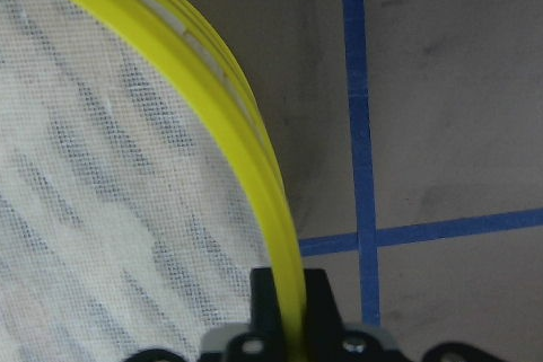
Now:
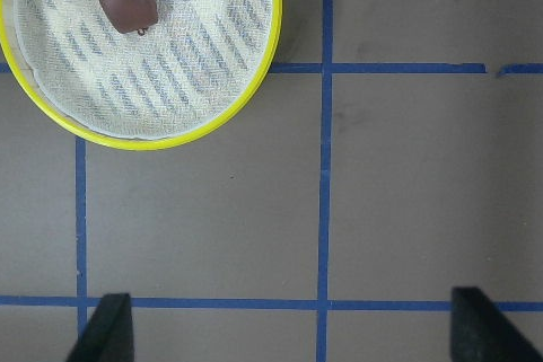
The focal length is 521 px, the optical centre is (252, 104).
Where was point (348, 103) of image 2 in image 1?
[408, 293]
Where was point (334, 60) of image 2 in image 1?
[380, 224]
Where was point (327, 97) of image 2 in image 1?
[371, 289]
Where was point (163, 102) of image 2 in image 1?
out of view
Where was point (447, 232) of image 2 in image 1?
out of view
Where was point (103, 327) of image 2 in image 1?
on the gripper
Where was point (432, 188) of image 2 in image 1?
out of view
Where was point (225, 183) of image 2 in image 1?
out of view
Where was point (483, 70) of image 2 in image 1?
out of view
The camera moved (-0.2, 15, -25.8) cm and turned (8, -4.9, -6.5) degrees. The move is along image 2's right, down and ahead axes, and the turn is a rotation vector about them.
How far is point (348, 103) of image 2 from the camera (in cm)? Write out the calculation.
Same point in image 1: (408, 293)
Lens distortion: small
Without the rotation = (408, 293) rotated by (-8, 4.9, 6.5) degrees = (441, 409)
Shift in y = 409 - 103 = 306 px
Pixels from centre = 409 - 104 = 305 px
Depth = (focal length * move down - pixels from centre * move ahead) / shift = (521 * 15 - 305 * (-25.8)) / 306 = (7815 - (-7869)) / 306 = 15684 / 306 = 51.3 cm
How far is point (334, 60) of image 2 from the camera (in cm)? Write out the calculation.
Same point in image 1: (380, 224)
Lens distortion: small
Without the rotation = (380, 224) rotated by (-8, 4.9, 6.5) degrees = (416, 325)
Shift in y = 325 - 60 = 265 px
Pixels from centre = 325 - 104 = 221 px
Depth = (focal length * move down - pixels from centre * move ahead) / shift = (521 * 15 - 221 * (-25.8)) / 265 = (7815 - (-5701.8)) / 265 = 13516.8 / 265 = 51.0 cm
